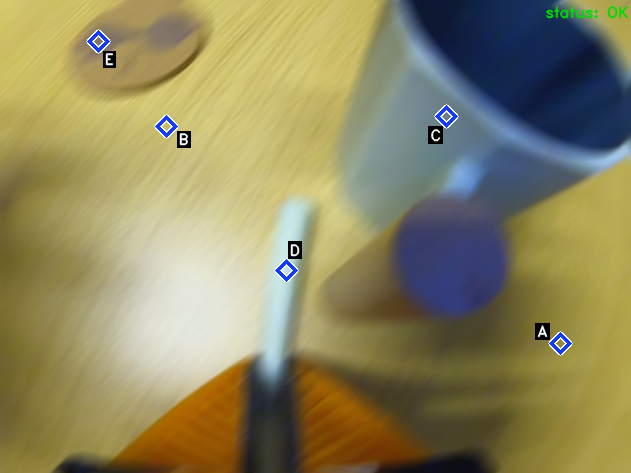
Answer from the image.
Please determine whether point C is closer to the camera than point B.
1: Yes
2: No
1
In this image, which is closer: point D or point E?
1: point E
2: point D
2
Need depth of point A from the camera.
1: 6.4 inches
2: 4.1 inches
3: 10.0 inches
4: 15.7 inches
1
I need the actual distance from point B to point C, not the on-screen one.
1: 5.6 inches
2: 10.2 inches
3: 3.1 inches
1
